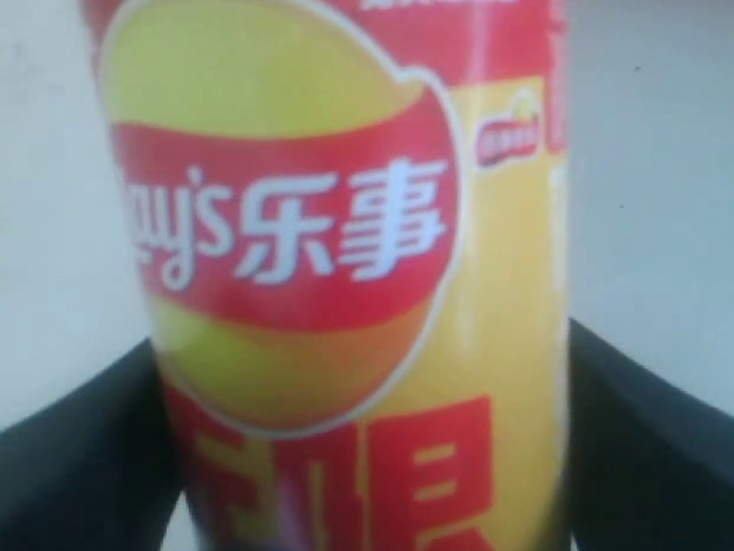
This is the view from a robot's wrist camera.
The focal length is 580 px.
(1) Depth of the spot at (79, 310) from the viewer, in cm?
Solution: About 19.4 centimetres from the camera.
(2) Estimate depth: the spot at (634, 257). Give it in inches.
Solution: About 8.4 inches.
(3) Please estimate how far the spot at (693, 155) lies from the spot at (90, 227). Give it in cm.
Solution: My estimate is 21.0 centimetres.
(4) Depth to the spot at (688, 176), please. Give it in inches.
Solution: It's about 8.3 inches away.
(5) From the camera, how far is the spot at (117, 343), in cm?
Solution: The spot at (117, 343) sits about 19.7 centimetres away.
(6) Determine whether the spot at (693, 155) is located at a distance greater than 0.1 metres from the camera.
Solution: yes
